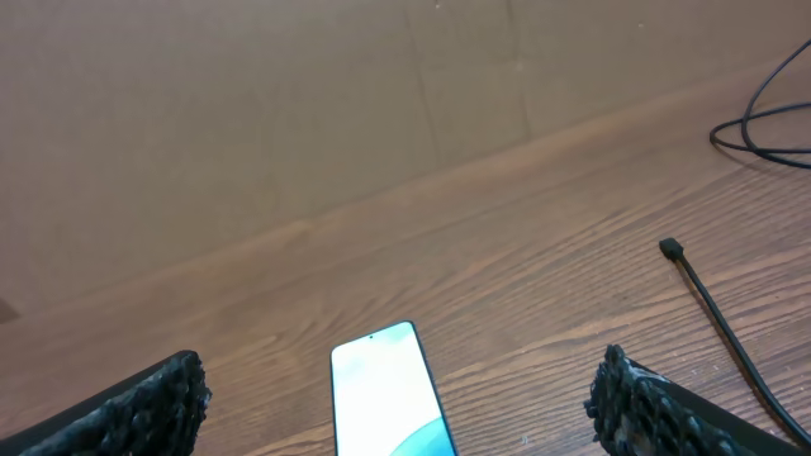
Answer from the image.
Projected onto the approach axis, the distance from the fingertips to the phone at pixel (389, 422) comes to 11.7 centimetres.
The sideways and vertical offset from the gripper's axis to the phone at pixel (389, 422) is 1.1 centimetres left and 16.3 centimetres down.
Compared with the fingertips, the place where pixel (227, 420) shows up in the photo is lower.
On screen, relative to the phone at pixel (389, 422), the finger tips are higher.
